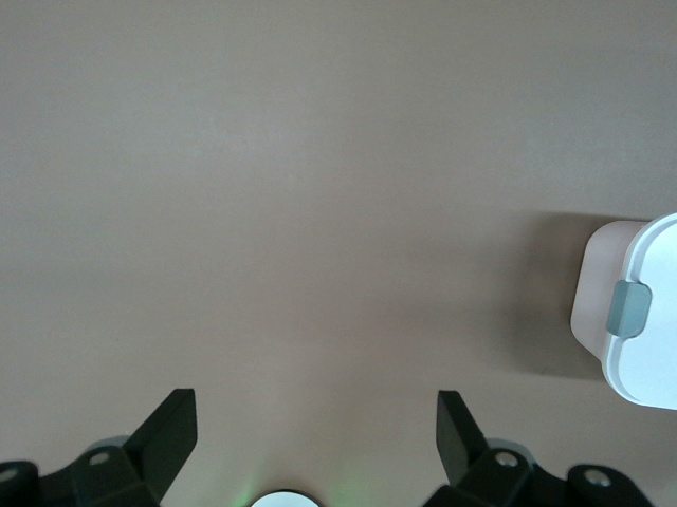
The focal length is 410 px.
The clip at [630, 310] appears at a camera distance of 18.1 inches.
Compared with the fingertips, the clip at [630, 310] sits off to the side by 13.3 inches right.
